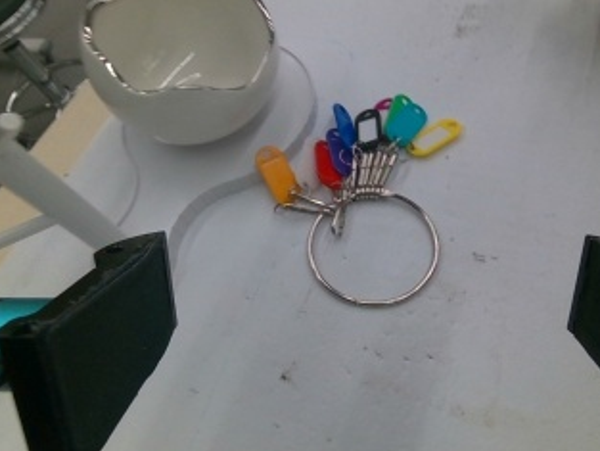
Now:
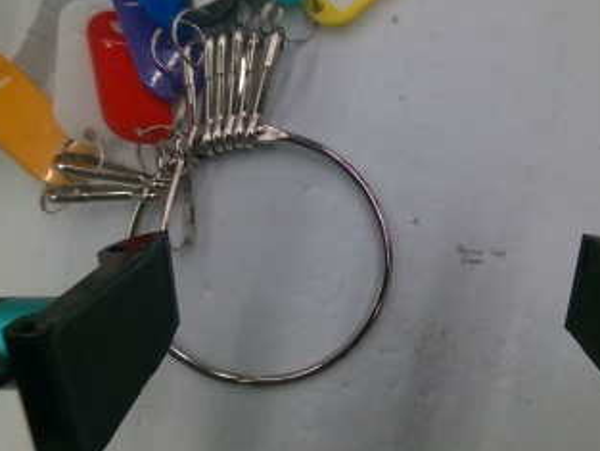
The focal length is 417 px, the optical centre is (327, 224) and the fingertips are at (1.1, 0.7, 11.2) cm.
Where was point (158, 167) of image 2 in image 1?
[332, 201]
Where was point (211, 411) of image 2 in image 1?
[336, 318]
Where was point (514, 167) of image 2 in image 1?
[503, 221]
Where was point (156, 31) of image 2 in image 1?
[341, 150]
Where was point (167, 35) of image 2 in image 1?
[347, 151]
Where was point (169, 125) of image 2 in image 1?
[341, 184]
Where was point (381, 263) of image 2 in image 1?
[432, 255]
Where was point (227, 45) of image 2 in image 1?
[373, 156]
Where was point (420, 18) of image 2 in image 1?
[459, 157]
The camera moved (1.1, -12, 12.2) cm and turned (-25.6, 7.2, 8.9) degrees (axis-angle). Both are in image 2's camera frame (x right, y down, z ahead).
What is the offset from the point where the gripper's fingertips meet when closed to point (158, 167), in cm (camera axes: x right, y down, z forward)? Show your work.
In image 1: (332, 201)
Lens distortion: small
Without the rotation = (332, 201) rotated by (25.6, -7.2, -8.9) degrees = (255, -1)
Shift in y = -1 - 167 = -168 px
Pixels from centre = -1 - 224 = -225 px
Depth = (focal length · move down - pixels from centre · move ahead) / shift = (417 · (-12) - (-225) · 12.2) / (-168) = (-5004 - (-2745)) / (-168) = -2259 / (-168) = 13.4 cm
Right of the camera = (x - centre x) · depth / focal length = (158 - 327) · 13.4 / 417 = -5.4 cm
Down from the camera = (y - centre y) · depth / focal length = (167 - 224) · 13.4 / 417 = -1.8 cm
From the fingertips = (right, down, depth) - fingertips = (-5.4, -1.8, 13.4) - (1.1, 0.7, 11.2) = (-6.5, -2.5, 2.2) cm
Between the fingers? no
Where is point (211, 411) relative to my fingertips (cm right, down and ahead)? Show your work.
In image 1: (336, 318)
Lens distortion: small
Without the rotation = (336, 318) rotated by (25.6, -7.2, -8.9) degrees = (283, 131)
Shift in y = 131 - 411 = -280 px
Pixels from centre = 131 - 224 = -93 px
Depth = (focal length · move down - pixels from centre · move ahead) / shift = (417 · (-12) - (-93) · 12.2) / (-280) = (-5004 - (-1134.6)) / (-280) = -3869.4 / (-280) = 13.8 cm
Right of the camera = (x - centre x) · depth / focal length = (211 - 327) · 13.8 / 417 = -3.8 cm
Down from the camera = (y - centre y) · depth / focal length = (411 - 224) · 13.8 / 417 = 6.2 cm
From the fingertips = (right, down, depth) - fingertips = (-3.8, 6.2, 13.8) - (1.1, 0.7, 11.2) = (-4.9, 5.5, 2.6) cm
Between the fingers? no
